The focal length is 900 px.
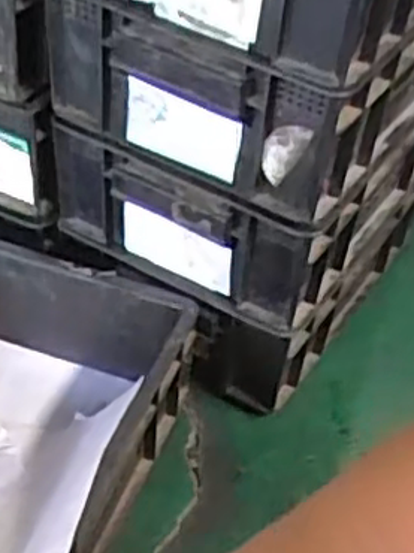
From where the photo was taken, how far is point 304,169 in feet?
2.143

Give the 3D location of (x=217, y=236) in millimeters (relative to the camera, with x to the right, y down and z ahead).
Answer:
(8, -31, 716)

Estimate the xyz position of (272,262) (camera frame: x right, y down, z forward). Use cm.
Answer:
(5.2, -1.1, 71.4)

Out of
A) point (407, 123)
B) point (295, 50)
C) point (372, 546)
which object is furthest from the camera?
point (407, 123)

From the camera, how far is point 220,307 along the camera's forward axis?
0.773 metres

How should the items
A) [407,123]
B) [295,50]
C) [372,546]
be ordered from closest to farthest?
[372,546]
[295,50]
[407,123]

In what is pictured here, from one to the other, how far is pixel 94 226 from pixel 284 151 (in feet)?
0.761

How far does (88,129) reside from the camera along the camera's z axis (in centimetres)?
74.2

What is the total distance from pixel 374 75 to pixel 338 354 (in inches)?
12.86

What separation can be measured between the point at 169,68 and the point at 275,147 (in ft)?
0.299

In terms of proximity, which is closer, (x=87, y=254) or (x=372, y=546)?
(x=372, y=546)

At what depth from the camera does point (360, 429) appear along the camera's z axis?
2.726 feet

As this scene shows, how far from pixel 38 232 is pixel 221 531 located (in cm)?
32.2

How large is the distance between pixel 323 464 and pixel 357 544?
1.715ft

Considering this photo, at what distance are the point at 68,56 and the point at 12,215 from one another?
0.184 m

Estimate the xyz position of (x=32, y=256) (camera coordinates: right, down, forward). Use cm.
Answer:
(-15.2, -1.7, 79.4)

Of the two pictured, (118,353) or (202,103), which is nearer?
(202,103)

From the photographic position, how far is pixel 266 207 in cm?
68.1

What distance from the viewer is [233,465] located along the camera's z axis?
0.775 metres

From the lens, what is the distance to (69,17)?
0.687m

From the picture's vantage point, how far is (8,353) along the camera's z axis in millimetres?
859

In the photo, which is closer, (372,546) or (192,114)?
(372,546)

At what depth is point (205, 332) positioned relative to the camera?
30.94 inches
